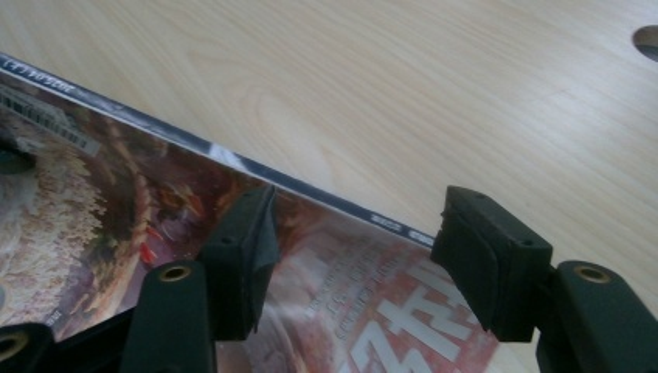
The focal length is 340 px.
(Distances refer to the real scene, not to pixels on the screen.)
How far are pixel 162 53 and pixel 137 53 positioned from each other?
23mm

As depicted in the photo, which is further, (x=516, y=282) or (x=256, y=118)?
(x=256, y=118)

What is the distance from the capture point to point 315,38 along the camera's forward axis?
285mm

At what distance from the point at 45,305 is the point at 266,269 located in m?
0.165

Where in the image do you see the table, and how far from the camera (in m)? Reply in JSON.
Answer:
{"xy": [388, 94], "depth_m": 0.247}

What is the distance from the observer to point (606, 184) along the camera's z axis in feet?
0.656

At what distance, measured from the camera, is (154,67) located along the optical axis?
0.278 m

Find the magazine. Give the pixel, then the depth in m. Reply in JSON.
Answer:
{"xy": [117, 226], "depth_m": 0.177}

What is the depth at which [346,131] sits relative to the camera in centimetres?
23.1

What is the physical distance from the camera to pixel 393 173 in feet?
0.696

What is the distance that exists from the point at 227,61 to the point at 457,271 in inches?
9.98

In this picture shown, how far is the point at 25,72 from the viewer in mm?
115

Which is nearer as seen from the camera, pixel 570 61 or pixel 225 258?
pixel 225 258

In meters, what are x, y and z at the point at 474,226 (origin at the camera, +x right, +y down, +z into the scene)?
(0.036, 0.010, 0.084)

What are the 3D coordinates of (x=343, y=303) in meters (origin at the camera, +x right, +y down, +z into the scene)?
(0.008, 0.058, 0.166)

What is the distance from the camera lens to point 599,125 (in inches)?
8.76

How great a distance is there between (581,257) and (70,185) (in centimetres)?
26.7

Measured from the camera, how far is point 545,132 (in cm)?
22.2

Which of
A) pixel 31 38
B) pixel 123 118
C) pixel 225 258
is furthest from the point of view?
pixel 31 38
